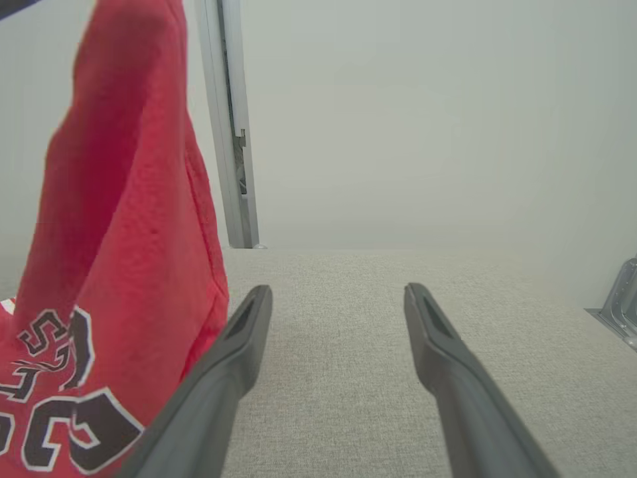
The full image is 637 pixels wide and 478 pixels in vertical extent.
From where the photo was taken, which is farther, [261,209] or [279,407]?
[261,209]

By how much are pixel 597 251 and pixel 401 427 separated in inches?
33.66

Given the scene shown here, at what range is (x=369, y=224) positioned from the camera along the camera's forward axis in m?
0.771

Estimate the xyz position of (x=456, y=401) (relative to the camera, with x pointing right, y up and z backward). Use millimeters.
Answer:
(28, -33, -65)

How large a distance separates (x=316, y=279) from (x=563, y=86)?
2.131 feet

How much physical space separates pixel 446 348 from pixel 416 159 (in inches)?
26.80

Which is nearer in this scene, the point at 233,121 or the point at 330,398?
the point at 330,398

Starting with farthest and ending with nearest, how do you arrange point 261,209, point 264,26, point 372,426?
point 261,209
point 264,26
point 372,426

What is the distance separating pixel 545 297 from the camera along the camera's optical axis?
14.81 inches

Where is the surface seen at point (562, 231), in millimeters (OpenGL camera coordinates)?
(583, 18, -758)

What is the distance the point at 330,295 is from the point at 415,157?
45.9 cm

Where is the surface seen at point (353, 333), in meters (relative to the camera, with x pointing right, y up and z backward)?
(0.031, -0.086, -0.299)

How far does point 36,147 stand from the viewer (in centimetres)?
68.9

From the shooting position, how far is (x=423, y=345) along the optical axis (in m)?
0.081

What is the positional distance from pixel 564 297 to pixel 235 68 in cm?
66.1

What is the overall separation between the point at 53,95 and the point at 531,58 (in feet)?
3.068

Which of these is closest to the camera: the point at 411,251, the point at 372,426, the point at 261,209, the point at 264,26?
the point at 372,426

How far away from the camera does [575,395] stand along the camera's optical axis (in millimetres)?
241

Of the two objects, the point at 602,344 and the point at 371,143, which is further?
the point at 371,143

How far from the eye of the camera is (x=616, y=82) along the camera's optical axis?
2.023 ft

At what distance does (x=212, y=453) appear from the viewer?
2.50 inches

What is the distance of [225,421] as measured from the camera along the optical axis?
71 millimetres

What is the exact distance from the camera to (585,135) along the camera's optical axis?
0.663m
